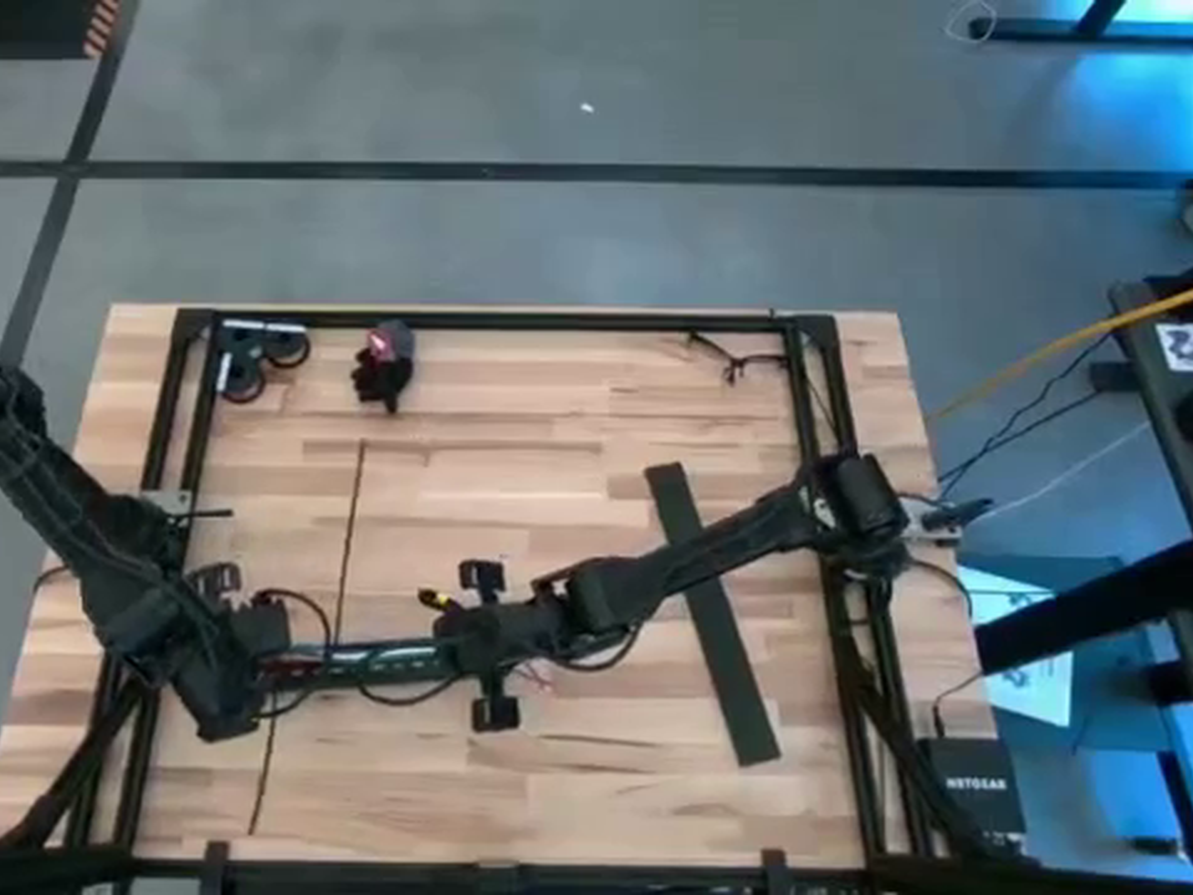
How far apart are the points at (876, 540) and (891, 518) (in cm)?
2.4
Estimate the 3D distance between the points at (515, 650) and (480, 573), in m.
0.159
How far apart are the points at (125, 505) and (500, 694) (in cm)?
47.7
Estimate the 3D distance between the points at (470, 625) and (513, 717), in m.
0.155
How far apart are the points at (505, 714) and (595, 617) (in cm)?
17.7
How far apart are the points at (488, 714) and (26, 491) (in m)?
0.477
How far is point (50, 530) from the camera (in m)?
0.655
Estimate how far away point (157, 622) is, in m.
0.658
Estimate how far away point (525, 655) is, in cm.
74.3
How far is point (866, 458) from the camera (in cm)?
70.6
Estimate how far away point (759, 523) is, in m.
0.683
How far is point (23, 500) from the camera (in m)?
0.653
